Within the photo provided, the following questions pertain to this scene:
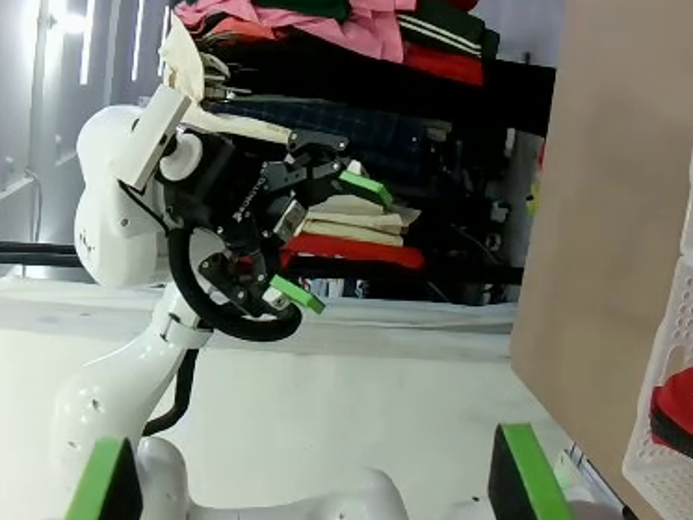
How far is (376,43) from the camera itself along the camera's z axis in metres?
1.66

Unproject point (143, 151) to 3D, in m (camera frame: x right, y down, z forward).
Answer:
(-0.143, -0.077, 0.461)

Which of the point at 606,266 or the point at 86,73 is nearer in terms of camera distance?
the point at 606,266

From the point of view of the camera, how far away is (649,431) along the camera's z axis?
0.57 meters

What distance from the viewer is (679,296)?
537 mm

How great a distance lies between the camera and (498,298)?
8.980 ft

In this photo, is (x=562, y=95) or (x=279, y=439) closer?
(x=562, y=95)

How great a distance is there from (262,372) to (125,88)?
3884 millimetres

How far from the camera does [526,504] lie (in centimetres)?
11.3

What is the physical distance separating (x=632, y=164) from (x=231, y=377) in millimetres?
1371

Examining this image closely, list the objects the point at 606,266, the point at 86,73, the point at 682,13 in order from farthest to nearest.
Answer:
the point at 86,73
the point at 606,266
the point at 682,13

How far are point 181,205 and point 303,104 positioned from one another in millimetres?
1331

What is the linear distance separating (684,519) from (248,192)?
45.2cm

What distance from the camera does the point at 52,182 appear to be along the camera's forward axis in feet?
12.49

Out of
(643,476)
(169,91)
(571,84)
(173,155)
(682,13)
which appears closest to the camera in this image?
(169,91)

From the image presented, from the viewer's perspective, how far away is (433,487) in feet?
6.94

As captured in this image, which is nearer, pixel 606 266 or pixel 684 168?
pixel 684 168

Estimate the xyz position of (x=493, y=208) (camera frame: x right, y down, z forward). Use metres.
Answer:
(0.644, -0.222, 2.906)

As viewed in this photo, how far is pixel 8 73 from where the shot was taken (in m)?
2.90

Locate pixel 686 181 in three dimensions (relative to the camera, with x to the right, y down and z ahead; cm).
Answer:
(34.7, -7.9, 62.5)

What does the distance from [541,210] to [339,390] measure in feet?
3.71

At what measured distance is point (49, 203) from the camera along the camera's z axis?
3841mm

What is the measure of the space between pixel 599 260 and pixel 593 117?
0.18m
